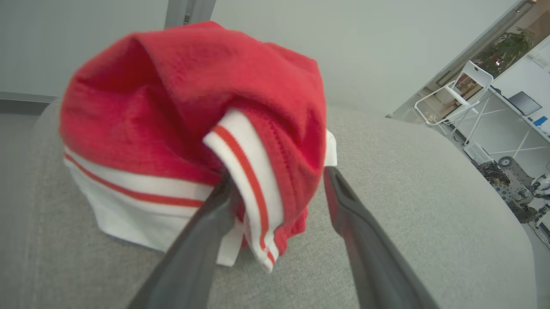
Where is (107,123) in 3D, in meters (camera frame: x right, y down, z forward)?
(-0.073, -0.013, 0.089)

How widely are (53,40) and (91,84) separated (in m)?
0.45

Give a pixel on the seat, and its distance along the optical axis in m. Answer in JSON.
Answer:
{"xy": [407, 206], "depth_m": 0.275}

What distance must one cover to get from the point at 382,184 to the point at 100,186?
0.966ft

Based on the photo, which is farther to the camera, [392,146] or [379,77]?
[379,77]

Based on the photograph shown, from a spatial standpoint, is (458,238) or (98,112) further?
(458,238)

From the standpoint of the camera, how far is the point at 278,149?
0.08 m

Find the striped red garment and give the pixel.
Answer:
[171, 107]

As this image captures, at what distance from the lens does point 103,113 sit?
8.9cm

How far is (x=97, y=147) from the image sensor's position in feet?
0.29

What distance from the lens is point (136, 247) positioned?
0.407ft

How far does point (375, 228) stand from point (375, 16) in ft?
2.22

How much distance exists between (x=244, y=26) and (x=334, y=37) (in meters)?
0.26

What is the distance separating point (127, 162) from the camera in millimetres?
90

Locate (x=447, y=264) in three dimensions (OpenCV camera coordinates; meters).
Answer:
(0.202, 0.130, 0.237)

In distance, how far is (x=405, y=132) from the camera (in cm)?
51.0

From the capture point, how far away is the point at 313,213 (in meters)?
0.19

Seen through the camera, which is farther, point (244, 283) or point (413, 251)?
point (413, 251)

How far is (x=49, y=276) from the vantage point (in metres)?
0.11
